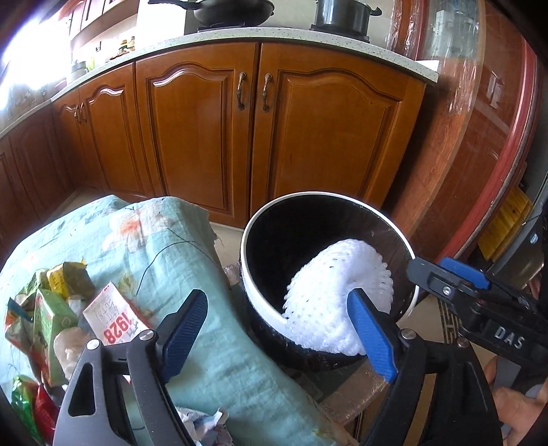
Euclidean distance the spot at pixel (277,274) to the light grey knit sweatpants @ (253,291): can't see any light grey knit sweatpants
